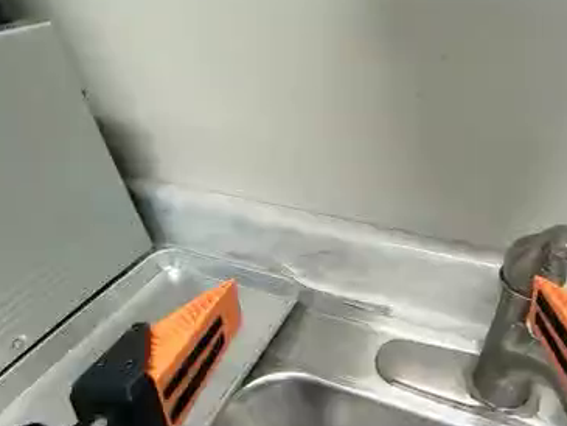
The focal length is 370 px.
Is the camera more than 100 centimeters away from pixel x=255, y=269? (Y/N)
N
